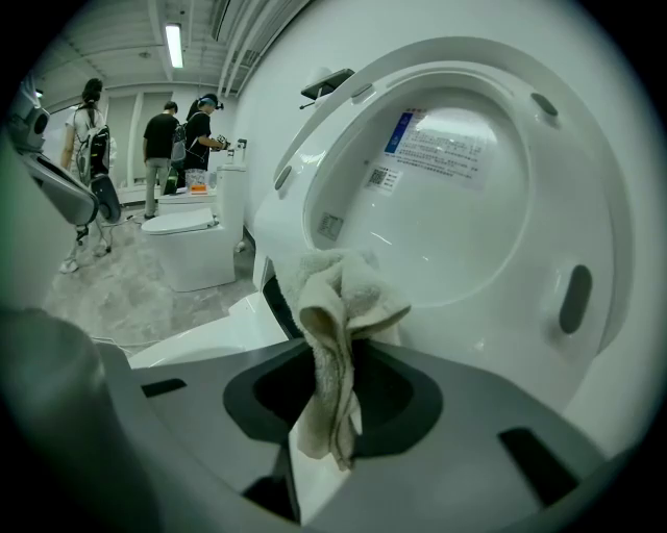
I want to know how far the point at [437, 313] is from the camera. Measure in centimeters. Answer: About 15.7 centimeters from the camera.
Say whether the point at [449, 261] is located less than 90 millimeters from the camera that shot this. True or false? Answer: False
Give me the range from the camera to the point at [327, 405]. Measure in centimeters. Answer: Roughly 8.7 centimeters.
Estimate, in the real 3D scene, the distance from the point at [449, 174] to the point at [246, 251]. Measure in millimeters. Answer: Roughly 1545 millimeters in a straight line.
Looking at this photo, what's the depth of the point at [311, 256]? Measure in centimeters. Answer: Close to 10.3 centimeters.
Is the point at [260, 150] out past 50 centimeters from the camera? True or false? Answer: True
